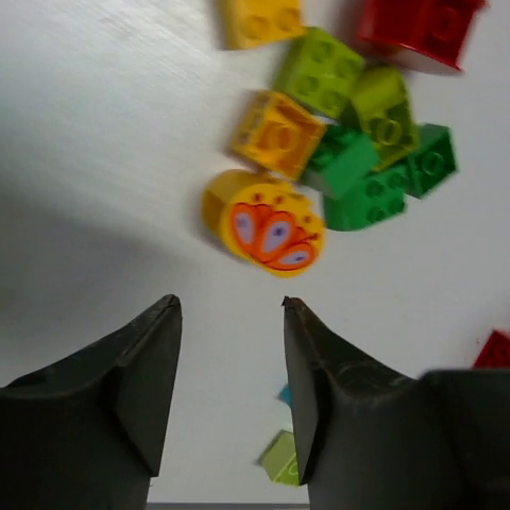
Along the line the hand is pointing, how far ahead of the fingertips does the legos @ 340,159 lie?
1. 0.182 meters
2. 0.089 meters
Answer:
2
